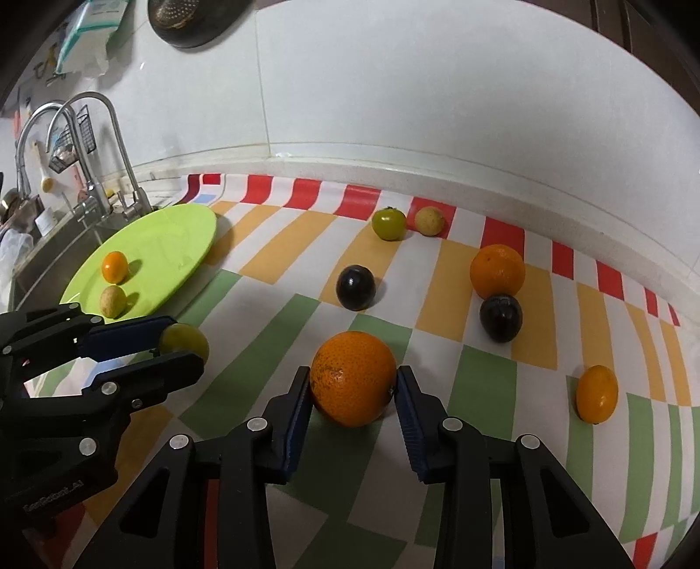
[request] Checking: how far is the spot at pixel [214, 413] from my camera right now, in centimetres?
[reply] Estimated at 12.7 cm.
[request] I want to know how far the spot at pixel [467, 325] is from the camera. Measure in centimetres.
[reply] 16.6 cm or so.
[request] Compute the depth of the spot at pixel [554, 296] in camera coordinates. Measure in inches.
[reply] Looks like 7.1 in.
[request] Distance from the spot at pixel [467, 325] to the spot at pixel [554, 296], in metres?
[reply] Straight line: 0.097 m.
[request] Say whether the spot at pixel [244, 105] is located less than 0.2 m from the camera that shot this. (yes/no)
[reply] no
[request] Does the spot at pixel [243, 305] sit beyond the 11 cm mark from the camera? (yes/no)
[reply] yes
